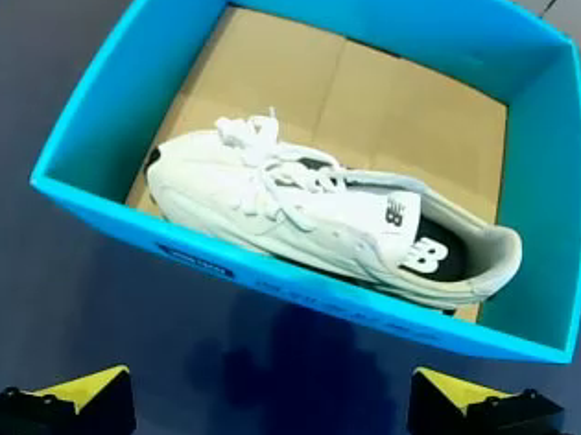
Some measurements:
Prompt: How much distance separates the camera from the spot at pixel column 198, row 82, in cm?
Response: 37.5

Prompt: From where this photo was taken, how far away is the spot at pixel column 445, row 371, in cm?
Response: 32.7

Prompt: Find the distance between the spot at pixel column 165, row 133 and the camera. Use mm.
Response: 359

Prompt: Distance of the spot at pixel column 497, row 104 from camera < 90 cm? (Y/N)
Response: Y

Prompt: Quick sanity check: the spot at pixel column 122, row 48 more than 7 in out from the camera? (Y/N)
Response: Y

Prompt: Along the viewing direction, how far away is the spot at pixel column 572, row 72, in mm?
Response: 276

